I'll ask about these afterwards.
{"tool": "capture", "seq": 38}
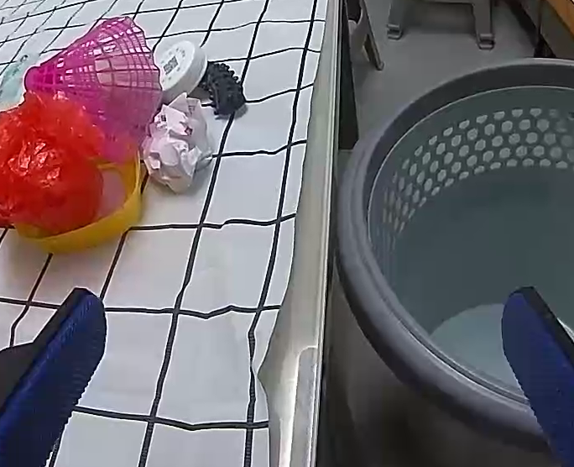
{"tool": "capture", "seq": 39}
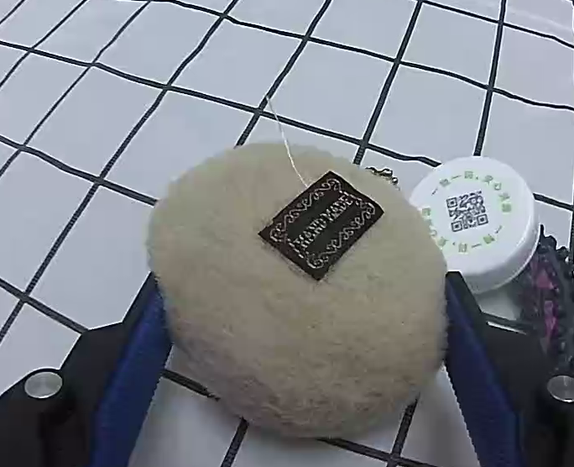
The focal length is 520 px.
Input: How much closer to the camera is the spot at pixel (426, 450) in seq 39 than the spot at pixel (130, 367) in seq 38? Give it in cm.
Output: 6.8 cm
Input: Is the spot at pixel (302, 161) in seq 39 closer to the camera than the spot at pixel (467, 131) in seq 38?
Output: Yes
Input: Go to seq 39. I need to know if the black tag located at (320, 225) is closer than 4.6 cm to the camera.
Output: No
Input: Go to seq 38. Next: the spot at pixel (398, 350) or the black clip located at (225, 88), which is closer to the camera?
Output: The spot at pixel (398, 350)
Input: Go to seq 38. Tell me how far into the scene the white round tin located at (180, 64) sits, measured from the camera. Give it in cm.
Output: 29.4 cm
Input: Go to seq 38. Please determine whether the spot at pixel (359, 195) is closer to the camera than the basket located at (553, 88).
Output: Yes
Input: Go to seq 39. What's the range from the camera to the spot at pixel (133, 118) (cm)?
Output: 18.1 cm
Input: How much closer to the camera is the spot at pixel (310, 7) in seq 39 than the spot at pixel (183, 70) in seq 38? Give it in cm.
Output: 7.6 cm
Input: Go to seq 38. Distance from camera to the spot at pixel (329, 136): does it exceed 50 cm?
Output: No
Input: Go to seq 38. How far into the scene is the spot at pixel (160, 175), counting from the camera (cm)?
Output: 24.7 cm
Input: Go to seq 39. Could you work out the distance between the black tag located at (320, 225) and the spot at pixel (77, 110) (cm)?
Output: 12.6 cm
